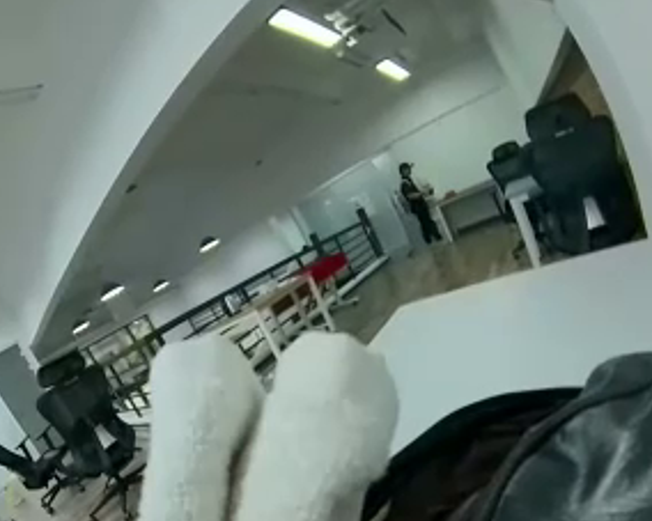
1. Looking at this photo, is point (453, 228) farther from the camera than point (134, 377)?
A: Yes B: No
A
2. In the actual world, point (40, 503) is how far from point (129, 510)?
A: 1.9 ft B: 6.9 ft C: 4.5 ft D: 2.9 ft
B
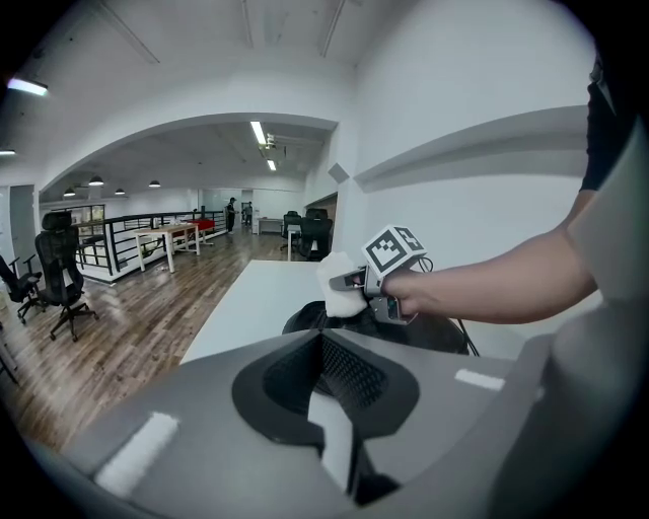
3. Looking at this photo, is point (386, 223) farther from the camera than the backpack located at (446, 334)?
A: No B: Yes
B
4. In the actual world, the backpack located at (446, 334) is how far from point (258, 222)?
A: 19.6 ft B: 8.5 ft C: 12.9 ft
A
